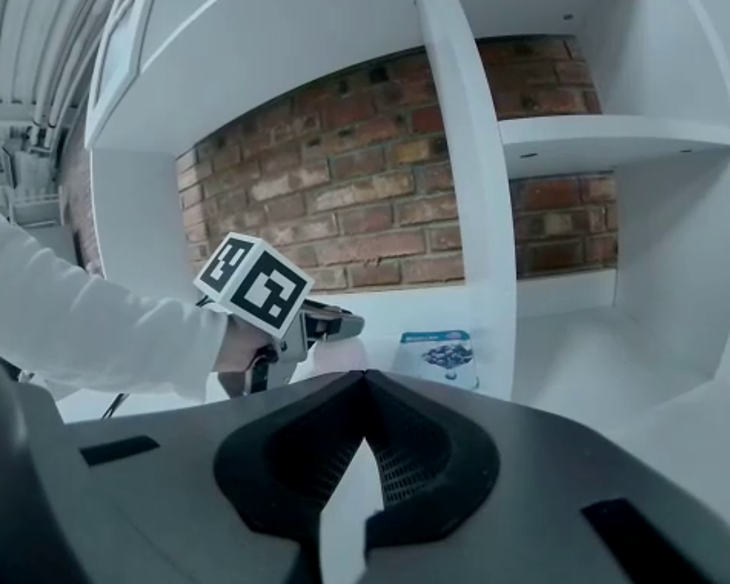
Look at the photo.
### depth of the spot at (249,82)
approximately 11.3 inches

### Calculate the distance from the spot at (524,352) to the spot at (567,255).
approximately 9.6 inches

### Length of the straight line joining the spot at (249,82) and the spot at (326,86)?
approximately 6.7 inches

